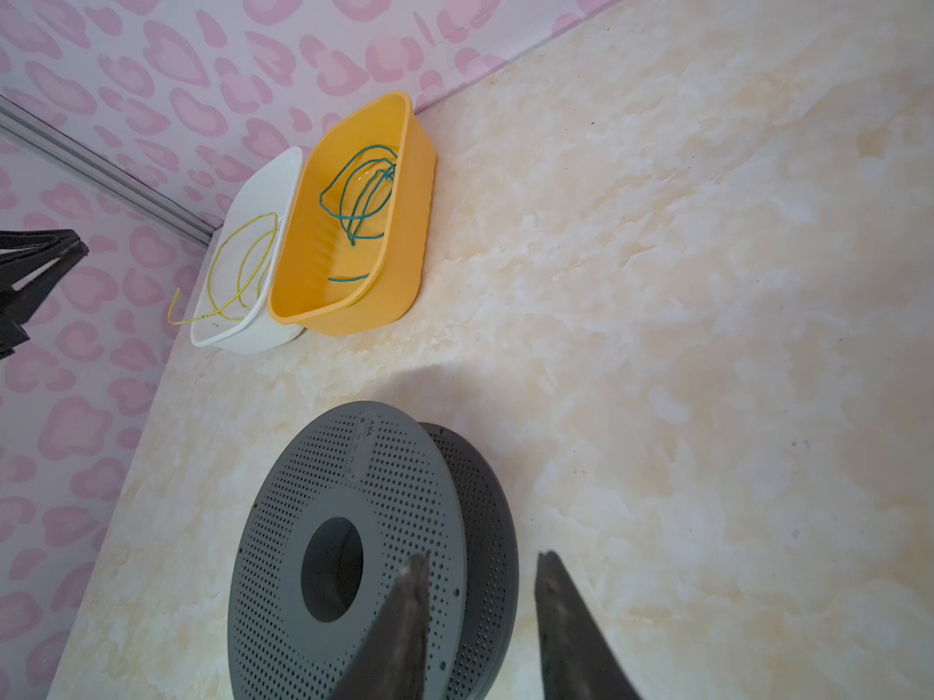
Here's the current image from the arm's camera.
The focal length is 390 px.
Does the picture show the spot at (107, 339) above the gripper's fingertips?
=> yes
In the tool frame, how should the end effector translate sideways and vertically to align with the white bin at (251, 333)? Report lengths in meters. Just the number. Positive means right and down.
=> -0.245, 0.088
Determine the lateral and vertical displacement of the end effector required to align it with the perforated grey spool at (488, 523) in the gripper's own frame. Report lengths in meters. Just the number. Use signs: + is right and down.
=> 0.009, 0.127
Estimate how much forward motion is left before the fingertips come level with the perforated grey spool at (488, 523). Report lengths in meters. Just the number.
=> 0.125
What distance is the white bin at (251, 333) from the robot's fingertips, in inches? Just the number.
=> 16.6
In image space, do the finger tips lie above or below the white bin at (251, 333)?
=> below
